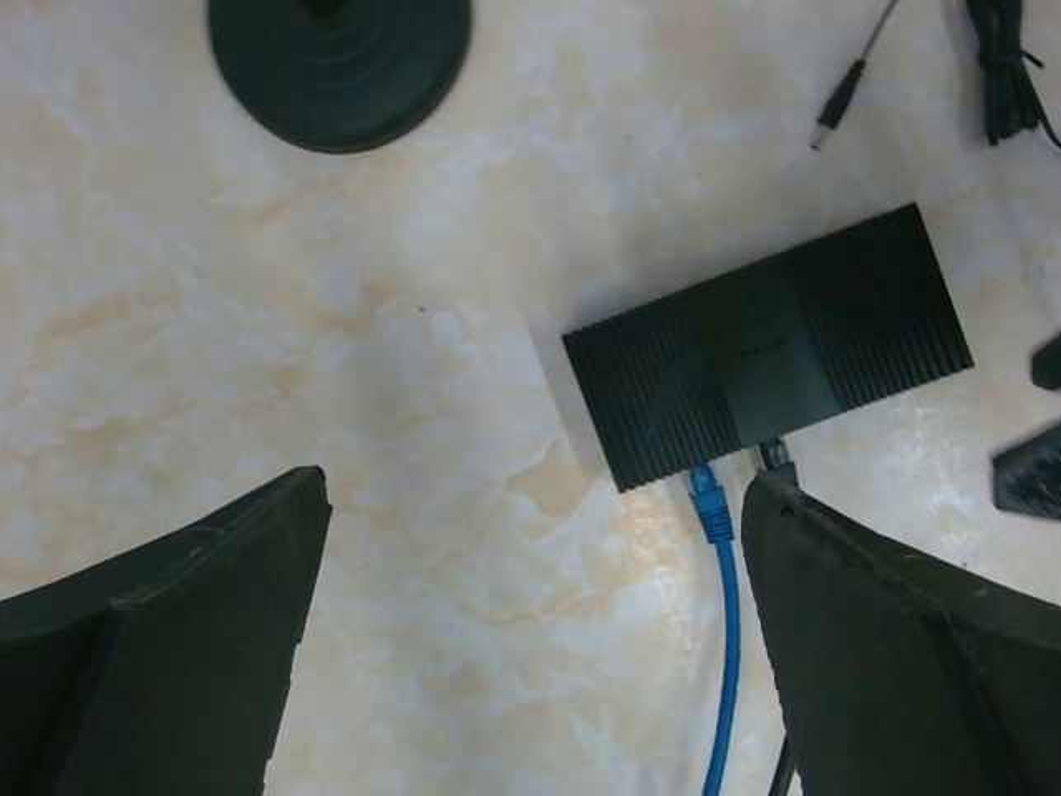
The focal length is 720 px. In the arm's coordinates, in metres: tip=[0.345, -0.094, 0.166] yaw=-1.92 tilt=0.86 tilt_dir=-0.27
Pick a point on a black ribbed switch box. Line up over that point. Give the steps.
Black ribbed switch box: pixel (816, 330)
Where the gripper would land: (561, 439)
Gap right in the picture ≈ 0.096 m
Gap up in the picture ≈ 0.043 m
Picture right, in the arm's axes = (cos(yaw), sin(yaw)) = (cos(-1.92), sin(-1.92)) = (-0.342, -0.940)
Picture up, in the arm's axes = (-sin(yaw), cos(yaw)) = (0.940, -0.342)
Move = gap right × picture right + gap up × picture up = 0.096 × (-0.342, -0.940) + 0.043 × (0.940, -0.342) = (0.008, -0.105) m
New position = tip + move = (0.345, -0.094) + (0.008, -0.105) = (0.353, -0.199) m
Distance to move = √(0.008² + (-0.105)²) = 0.105 m
Lined up to begin with (within 0.02 m)? 0.105 ≥ 0.02, so no
